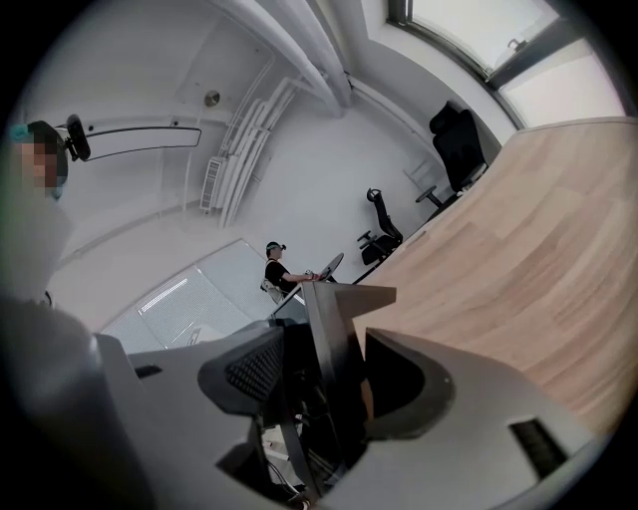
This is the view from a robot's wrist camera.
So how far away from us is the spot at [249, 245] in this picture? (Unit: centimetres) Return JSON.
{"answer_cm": 280.9}
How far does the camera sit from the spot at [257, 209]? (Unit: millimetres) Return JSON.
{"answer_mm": 2631}
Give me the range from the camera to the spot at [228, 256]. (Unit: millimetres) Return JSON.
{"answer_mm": 2389}
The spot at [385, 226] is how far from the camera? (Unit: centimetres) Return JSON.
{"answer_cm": 174.7}
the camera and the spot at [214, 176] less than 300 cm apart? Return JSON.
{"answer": true}
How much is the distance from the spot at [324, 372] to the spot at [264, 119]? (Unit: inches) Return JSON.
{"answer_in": 100.1}
